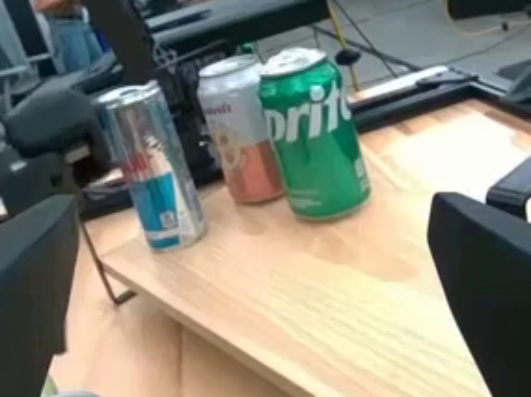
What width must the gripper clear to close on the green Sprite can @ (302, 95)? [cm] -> 6.0 centimetres.
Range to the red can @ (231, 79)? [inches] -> 19.9 inches.
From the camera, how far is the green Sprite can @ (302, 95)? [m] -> 0.438 metres.
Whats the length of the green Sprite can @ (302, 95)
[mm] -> 135 millimetres.
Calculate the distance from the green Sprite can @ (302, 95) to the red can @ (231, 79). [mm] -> 85 millimetres.
